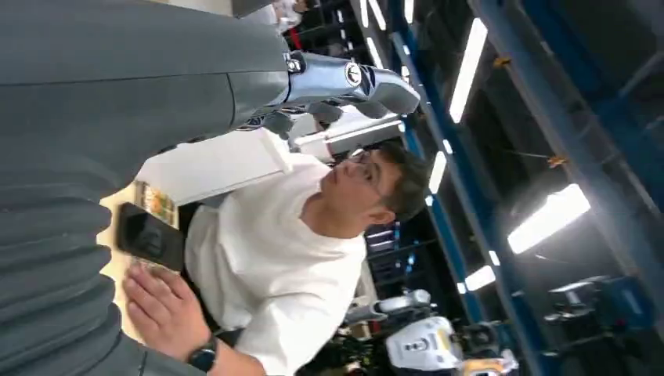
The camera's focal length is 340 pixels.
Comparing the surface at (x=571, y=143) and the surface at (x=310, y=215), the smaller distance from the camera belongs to the surface at (x=310, y=215).
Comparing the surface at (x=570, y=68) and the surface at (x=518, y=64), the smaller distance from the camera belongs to the surface at (x=570, y=68).
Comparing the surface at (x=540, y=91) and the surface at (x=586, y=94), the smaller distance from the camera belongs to the surface at (x=586, y=94).
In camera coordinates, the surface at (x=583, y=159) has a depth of 2.2 metres.
